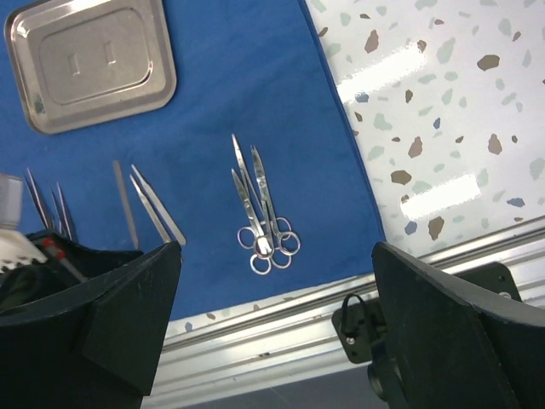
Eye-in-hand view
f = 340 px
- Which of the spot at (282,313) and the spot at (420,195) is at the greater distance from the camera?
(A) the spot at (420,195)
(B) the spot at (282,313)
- B
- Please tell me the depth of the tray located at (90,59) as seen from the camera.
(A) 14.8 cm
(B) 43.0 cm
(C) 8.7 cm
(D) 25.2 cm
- B
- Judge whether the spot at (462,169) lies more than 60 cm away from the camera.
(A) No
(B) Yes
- A
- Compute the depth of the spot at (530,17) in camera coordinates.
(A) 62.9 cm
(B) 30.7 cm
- B
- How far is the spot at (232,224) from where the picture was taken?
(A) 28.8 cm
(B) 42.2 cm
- B
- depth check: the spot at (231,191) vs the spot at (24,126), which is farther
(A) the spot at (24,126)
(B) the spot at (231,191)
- A
